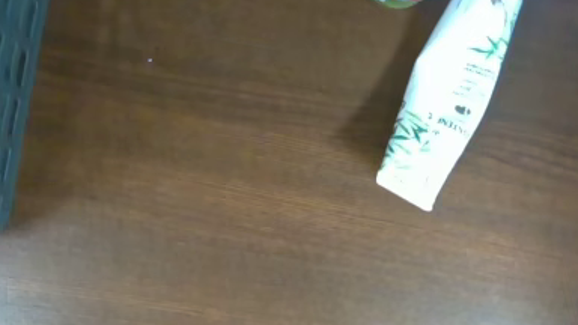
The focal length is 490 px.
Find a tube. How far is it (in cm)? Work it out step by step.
Location: (456, 71)
Edge pixels: (419, 56), (494, 84)
Apparent size = √((494 - 419)² + (84 - 56)²) = 80 px
Physical size ≈ 6.3 cm
Depth = focal length × physical size / apparent size = 490 × 6.3 / 80 = 38.6 cm
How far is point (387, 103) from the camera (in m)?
0.42
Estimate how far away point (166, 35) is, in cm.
41.3
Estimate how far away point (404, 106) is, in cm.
40.0
